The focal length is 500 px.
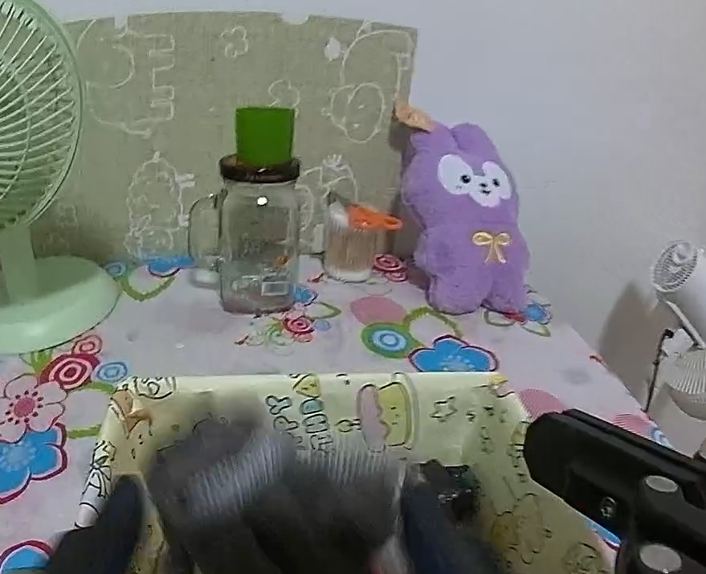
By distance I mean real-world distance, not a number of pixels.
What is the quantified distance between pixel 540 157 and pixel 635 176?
0.664 feet

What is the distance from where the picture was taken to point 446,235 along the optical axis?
0.502 metres

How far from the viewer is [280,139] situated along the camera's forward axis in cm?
40.9

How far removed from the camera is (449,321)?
492mm

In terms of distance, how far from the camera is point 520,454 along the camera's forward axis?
0.215 metres

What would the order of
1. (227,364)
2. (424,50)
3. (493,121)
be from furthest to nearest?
(493,121), (424,50), (227,364)

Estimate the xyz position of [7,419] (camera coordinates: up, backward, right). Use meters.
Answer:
(-0.092, -0.290, -0.253)

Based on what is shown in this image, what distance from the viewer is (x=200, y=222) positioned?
54.5 cm

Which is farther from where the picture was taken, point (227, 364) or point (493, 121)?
point (493, 121)

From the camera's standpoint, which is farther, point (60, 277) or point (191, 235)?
point (191, 235)

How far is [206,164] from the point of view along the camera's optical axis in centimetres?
52.4

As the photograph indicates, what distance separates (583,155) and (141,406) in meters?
0.663

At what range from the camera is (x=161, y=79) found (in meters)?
0.468

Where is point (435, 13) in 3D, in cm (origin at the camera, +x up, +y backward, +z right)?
(31.9, -50.9, 10.7)

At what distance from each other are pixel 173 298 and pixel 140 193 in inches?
5.54

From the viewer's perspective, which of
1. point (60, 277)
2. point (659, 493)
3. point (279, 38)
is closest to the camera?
point (659, 493)

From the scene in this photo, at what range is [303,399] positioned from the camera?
0.742 ft

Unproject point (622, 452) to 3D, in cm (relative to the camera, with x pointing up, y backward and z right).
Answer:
(-3.3, -9.3, 6.1)

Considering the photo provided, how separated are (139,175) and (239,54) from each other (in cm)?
17.5

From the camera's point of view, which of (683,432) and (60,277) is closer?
(60,277)

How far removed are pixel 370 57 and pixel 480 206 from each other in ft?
0.668

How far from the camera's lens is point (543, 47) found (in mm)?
556

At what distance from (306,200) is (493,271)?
0.228 metres
